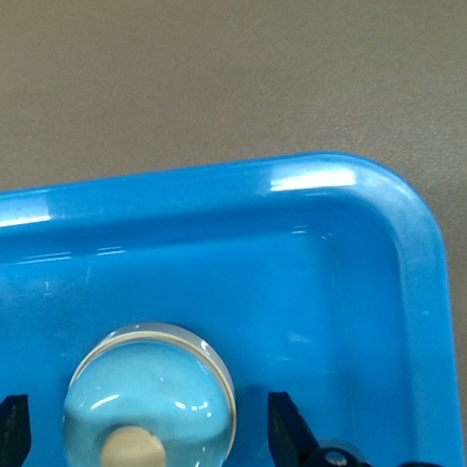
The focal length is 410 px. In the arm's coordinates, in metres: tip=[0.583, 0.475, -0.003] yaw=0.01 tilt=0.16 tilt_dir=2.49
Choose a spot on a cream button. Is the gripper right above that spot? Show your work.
Cream button: at (132, 454)
Going straight down, the gripper lands at: (148, 400)
Error right in the image: about 0.004 m
Error up in the image: about 0.002 m
Image right, in the arm's axes = (cos(yaw), sin(yaw)) = (cos(0.01), sin(0.01)) = (1.000, 0.010)
Image up, in the arm's axes = (-sin(yaw), cos(yaw)) = (-0.010, 1.000)
Move = error right * image right + error up * image up = 0.004 * (1.000, 0.010) + 0.002 * (-0.010, 1.000) = (0.004, 0.002) m
Target = tip + move = (0.583, 0.475) + (0.004, 0.002) = (0.587, 0.477) m
Length of the move = sqrt(0.004^2 + 0.002^2) = 0.004 m
Lined up (within 0.02 m)? 0.004 < 0.02, so yes
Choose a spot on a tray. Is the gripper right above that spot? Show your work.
Tray: at (302, 262)
Going straight down, the gripper lands at: (148, 400)
Error right in the image: about 0.061 m
Error up in the image: about 0.055 m
Image right, in the arm's axes = (cos(yaw), sin(yaw)) = (cos(0.01), sin(0.01)) = (1.000, 0.010)
Image up, in the arm's axes = (-sin(yaw), cos(yaw)) = (-0.010, 1.000)
Move = error right * image right + error up * image up = 0.061 * (1.000, 0.010) + 0.055 * (-0.010, 1.000) = (0.060, 0.056) m
Target = tip + move = (0.583, 0.475) + (0.060, 0.056) = (0.643, 0.531) m
Length of the move = sqrt(0.060^2 + 0.056^2) = 0.082 m
Lined up (within 0.02 m)? 0.082 >= 0.02, so no
